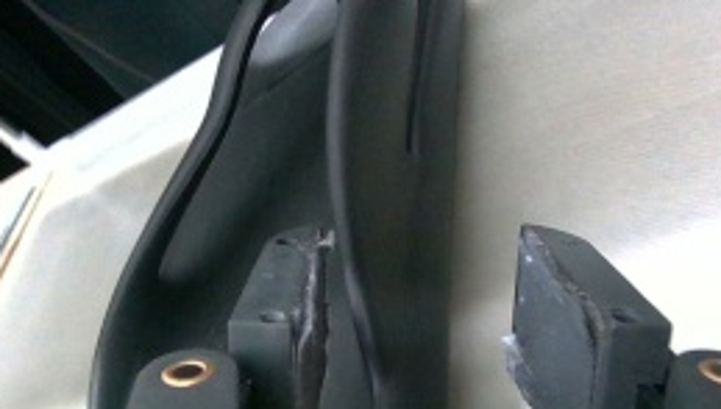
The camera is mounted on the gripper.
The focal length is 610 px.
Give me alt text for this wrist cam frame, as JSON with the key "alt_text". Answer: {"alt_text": "Two dark gripper jaws open over a dark, smooth object with curved raised edges, lying on a pale surface."}
How far is the spot at pixel (1, 282) from where the picture was taken? Use m. Return JSON. Answer: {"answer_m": 0.330}
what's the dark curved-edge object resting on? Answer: It's resting on a pale, light-coloured surface.
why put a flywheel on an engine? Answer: A flywheel stores rotational energy, which smooths out the uneven power pulses and keeps the shaft turning steadily.
Tell me the distance from the viewpoint to the point at (363, 176). Use m. Return JSON. Answer: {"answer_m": 0.132}
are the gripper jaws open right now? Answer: Yes, there's a clear gap between the two jaws.
What's the depth to the spot at pixel (207, 40)? Use m. Return JSON. Answer: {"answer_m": 1.657}
Of the spot at pixel (132, 59) and the spot at pixel (430, 360), which is a longer way from the camera? Return JSON. Answer: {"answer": "spot at pixel (132, 59)"}
